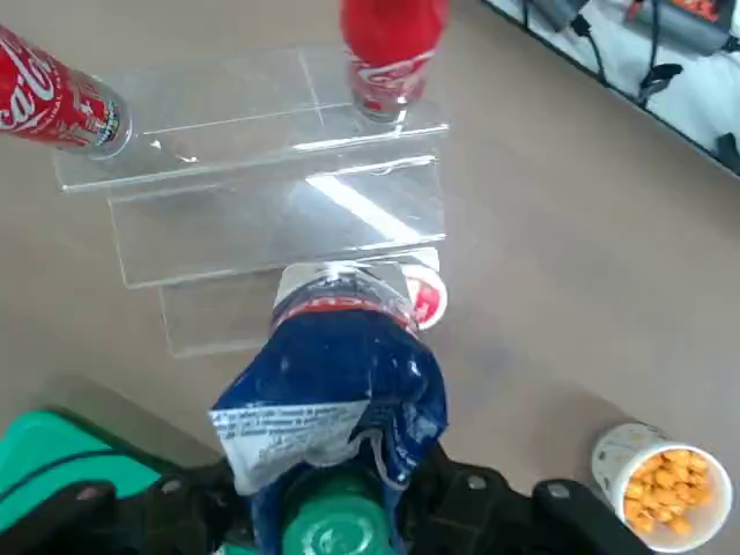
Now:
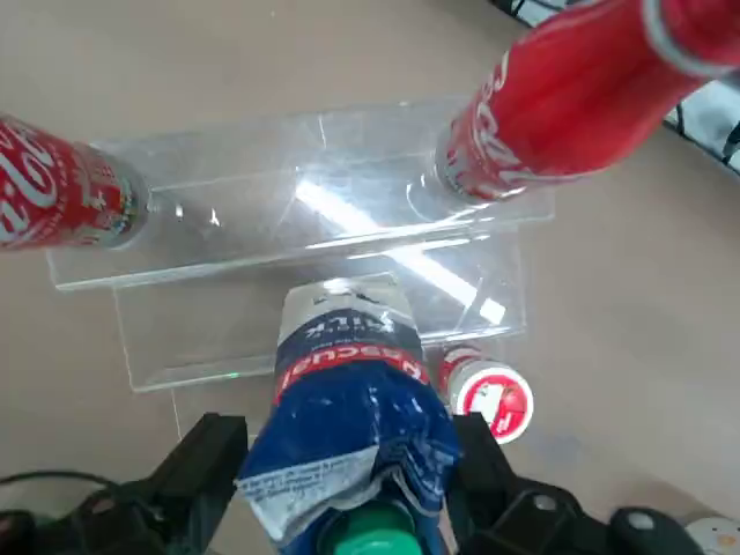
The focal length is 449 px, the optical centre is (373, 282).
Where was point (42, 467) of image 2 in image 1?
[59, 366]
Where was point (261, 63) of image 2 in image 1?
[234, 24]
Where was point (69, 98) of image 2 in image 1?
[76, 56]
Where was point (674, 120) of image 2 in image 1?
[596, 70]
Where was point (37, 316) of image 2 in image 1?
[53, 239]
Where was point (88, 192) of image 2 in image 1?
[78, 99]
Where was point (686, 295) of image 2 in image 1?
[608, 226]
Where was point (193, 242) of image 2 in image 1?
[164, 153]
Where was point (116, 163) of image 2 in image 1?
[102, 87]
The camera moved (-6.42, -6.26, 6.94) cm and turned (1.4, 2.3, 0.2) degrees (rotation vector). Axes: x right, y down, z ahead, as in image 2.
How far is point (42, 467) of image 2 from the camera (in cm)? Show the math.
Same point in image 1: (59, 366)
Lens distortion: small
Without the rotation = (59, 366) rotated by (-1.4, -2.3, -0.2) degrees = (30, 381)
Disparity in y = 381 - 467 = -86 px
Pixels from centre = 381 - 282 = 99 px
Depth = (focal length × move down - pixels from centre × move ahead) / disparity = (449 × (-6.26) - 99 × 6.94) / (-86) = (-2810.74 - 687.06) / (-86) = -3497.8 / (-86) = 40.7 cm
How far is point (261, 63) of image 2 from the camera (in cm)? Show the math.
Same point in image 1: (234, 24)
Lens distortion: small
Without the rotation = (234, 24) rotated by (-1.4, -2.3, -0.2) degrees = (215, 36)
Disparity in x = 215 - 261 = -46 px
Pixels from centre = 215 - 373 = -158 px
Depth = (focal length × move right - pixels from centre × move ahead) / disparity = (449 × (-6.42) - (-158) × 6.94) / (-46) = (-2882.58 - (-1096.52)) / (-46) = -1786.06 / (-46) = 38.8 cm
